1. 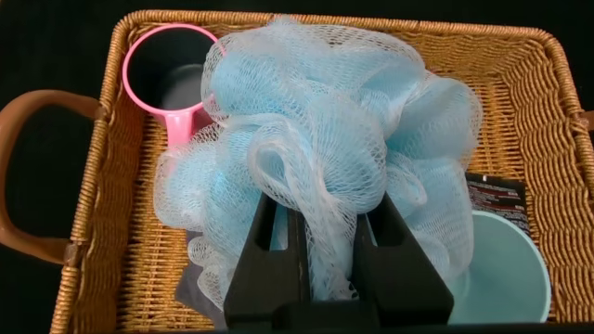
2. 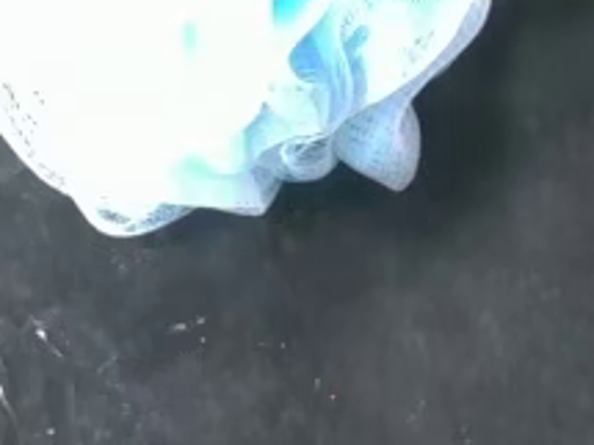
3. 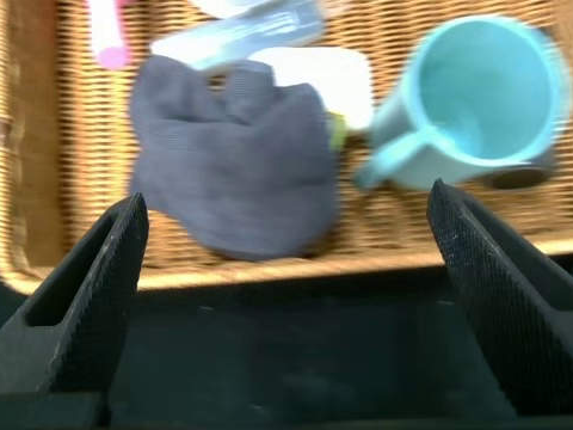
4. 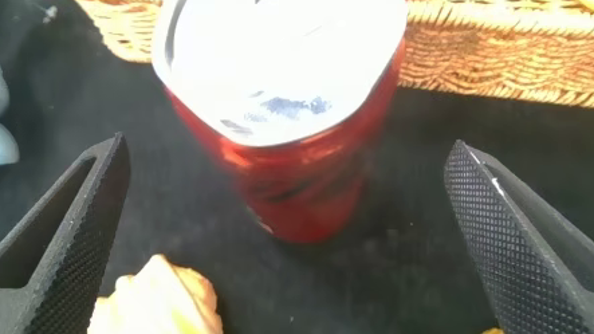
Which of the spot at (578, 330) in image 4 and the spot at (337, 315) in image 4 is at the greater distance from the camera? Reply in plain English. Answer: When the spot at (578, 330) in image 4 and the spot at (337, 315) in image 4 are compared by camera distance, the farther is the spot at (337, 315) in image 4.
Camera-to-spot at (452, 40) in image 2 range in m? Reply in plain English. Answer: The camera sees the spot at (452, 40) in image 2 at a depth of 0.210 metres.
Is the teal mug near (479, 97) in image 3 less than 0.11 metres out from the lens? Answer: No
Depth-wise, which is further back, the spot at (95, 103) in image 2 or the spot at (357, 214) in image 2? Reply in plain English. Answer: Of the spot at (95, 103) in image 2 and the spot at (357, 214) in image 2, the one with the larger depth is the spot at (357, 214) in image 2.
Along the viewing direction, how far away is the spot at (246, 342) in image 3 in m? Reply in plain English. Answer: The distance between the camera and the spot at (246, 342) in image 3 comes out to 0.271 metres.
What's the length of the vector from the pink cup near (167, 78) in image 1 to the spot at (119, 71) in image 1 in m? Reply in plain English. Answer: The segment joining the pink cup near (167, 78) in image 1 and the spot at (119, 71) in image 1 has a length of 0.060 metres.
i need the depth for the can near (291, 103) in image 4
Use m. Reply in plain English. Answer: The camera is separated from the can near (291, 103) in image 4 by 0.090 metres.
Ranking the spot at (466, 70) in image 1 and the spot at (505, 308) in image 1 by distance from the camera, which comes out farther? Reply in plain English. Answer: Looking at the spot at (466, 70) in image 1 and the spot at (505, 308) in image 1, the one further back is the spot at (466, 70) in image 1.
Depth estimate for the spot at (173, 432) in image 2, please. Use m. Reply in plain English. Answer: The camera is separated from the spot at (173, 432) in image 2 by 0.222 metres.
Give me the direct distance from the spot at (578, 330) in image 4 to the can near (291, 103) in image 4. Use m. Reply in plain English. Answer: Measured in 3D, the distance from the spot at (578, 330) in image 4 to the can near (291, 103) in image 4 is 0.064 metres.
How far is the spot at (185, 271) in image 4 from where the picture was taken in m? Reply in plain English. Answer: The spot at (185, 271) in image 4 has a depth from the camera of 0.200 metres.
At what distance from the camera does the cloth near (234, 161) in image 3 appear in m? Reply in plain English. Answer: Measured from the camera, the cloth near (234, 161) in image 3 is 0.206 metres away.
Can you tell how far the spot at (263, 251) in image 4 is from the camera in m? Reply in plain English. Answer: Seen from the camera, the spot at (263, 251) in image 4 lies at a depth of 0.217 metres.
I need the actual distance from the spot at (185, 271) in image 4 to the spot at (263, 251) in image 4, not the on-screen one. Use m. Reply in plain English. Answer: The direct distance between the spot at (185, 271) in image 4 and the spot at (263, 251) in image 4 works out to 0.040 metres.
